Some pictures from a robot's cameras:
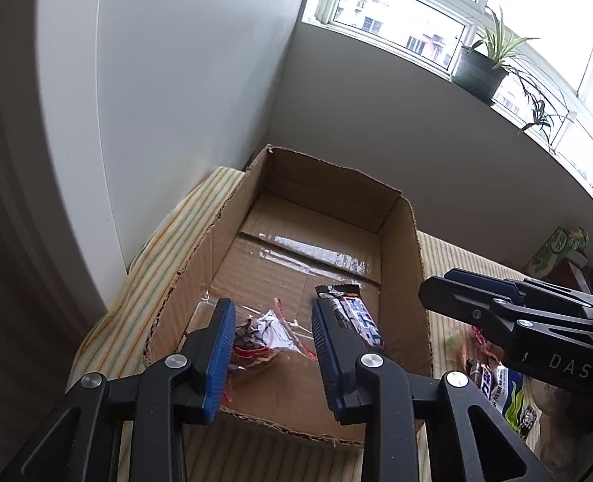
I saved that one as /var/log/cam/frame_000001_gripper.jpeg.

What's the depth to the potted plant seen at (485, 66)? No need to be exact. 51 cm
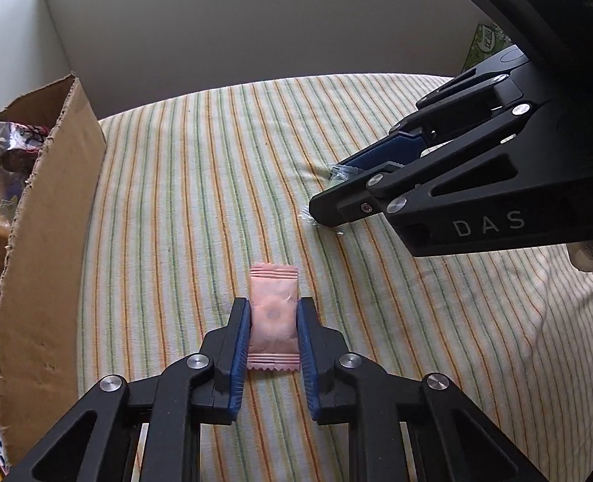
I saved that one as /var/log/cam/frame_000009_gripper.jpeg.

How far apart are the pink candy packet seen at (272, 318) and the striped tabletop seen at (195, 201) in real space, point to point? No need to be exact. 7 cm
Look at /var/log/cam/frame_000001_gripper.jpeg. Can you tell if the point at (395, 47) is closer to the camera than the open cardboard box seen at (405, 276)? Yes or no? no
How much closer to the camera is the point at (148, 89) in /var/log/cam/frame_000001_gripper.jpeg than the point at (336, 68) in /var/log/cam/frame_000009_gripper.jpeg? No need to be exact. 47 cm
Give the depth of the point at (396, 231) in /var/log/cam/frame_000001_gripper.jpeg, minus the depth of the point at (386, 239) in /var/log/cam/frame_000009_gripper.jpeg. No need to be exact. 16 cm
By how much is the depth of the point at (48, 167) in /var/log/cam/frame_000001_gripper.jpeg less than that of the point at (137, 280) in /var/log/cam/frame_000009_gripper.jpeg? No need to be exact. 3 cm
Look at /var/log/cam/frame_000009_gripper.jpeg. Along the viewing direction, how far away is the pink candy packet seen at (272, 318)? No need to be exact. 11 cm
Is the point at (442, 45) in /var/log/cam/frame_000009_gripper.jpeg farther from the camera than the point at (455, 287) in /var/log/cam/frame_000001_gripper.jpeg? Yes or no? yes
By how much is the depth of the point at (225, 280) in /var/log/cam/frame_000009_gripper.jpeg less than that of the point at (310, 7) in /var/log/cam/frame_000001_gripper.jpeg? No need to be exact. 42 cm
